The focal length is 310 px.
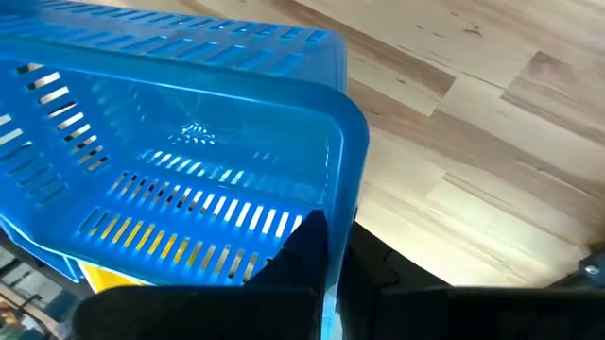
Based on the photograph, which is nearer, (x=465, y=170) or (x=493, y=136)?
(x=493, y=136)

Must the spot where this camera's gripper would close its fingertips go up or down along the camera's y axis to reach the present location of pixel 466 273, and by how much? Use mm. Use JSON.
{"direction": "down", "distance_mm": 111}

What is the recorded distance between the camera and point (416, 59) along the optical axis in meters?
0.28

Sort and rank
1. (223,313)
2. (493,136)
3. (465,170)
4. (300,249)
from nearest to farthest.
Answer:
(223,313)
(300,249)
(493,136)
(465,170)

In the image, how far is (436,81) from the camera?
0.934ft

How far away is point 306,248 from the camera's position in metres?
0.07

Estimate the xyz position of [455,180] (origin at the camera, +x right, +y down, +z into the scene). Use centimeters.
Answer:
(16.3, 0.9, 33.1)

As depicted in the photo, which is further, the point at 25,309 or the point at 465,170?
the point at 25,309

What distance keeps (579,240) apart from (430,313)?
379mm

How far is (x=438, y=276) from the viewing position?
0.41 meters

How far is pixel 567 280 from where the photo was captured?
32.9cm

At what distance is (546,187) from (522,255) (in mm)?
95

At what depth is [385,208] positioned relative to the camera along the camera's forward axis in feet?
1.28

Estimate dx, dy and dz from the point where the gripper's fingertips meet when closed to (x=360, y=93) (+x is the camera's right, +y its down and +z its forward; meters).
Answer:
(0.049, -0.103, 0.212)

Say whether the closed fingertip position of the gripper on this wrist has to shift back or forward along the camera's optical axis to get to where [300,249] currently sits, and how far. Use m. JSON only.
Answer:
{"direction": "back", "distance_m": 0.036}

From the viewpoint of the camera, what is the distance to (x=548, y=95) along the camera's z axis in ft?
0.83

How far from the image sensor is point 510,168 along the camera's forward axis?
29.9 cm

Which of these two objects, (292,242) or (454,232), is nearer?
(292,242)

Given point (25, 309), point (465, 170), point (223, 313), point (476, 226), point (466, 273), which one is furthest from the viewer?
point (25, 309)

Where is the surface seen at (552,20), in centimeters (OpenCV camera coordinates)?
(18.6, -11.5, 22.8)

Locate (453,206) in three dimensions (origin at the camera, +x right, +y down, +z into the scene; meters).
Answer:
(0.170, 0.038, 0.348)

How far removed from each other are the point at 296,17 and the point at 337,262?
285mm

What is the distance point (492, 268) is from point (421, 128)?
205 millimetres

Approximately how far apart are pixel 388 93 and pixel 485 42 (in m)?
0.09

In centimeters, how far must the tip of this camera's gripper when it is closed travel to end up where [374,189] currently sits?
28.3

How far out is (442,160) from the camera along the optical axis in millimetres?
324

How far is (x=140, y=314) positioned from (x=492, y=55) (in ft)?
1.00
